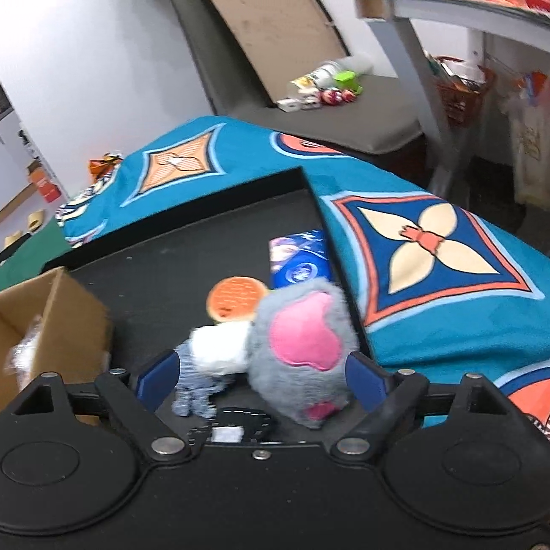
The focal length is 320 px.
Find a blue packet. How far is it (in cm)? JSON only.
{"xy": [299, 258], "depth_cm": 28.3}
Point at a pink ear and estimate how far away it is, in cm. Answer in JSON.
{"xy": [303, 351], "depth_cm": 18.4}
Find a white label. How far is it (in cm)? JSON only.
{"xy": [227, 432], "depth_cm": 20.9}
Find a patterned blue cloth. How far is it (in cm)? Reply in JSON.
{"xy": [443, 254], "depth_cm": 27.1}
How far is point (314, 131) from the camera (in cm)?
54.3
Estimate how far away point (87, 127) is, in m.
1.252
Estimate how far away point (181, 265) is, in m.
0.354
